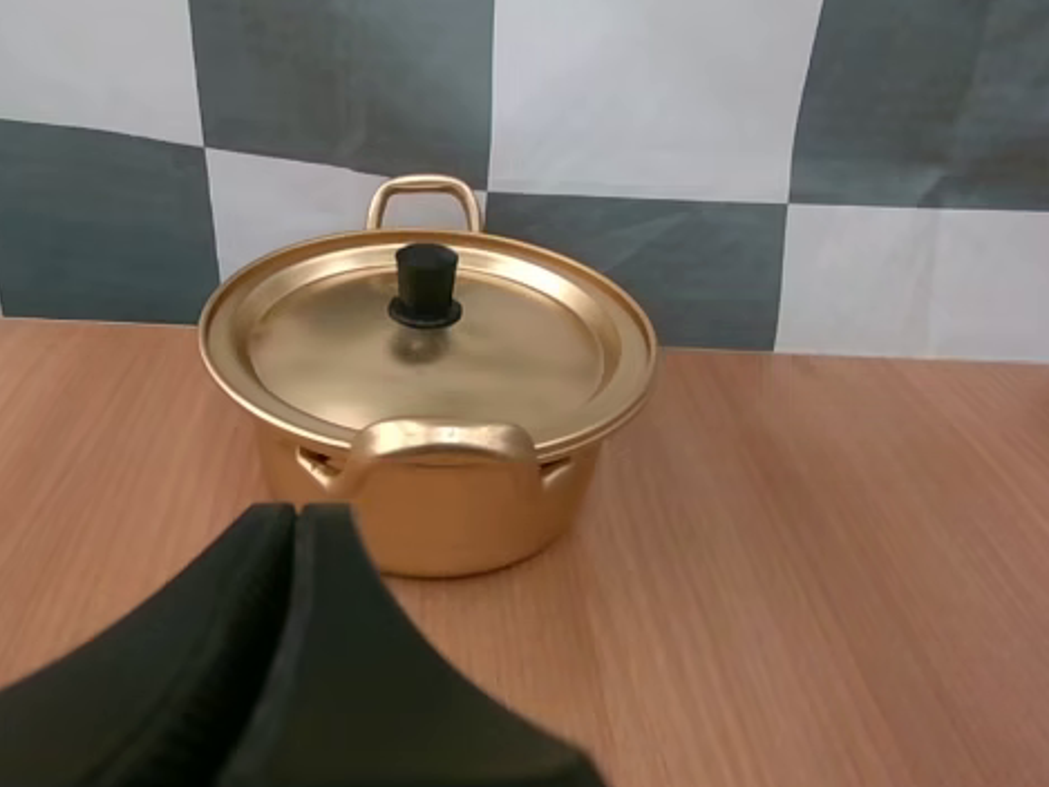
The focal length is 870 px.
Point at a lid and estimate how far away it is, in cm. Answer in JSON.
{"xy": [343, 332], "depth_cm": 32.8}
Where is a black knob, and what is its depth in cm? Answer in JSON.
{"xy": [428, 264], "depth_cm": 32.1}
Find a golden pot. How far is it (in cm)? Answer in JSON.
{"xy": [437, 385], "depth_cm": 29.4}
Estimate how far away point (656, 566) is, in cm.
32.1
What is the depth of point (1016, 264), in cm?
44.9
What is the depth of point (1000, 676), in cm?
27.9
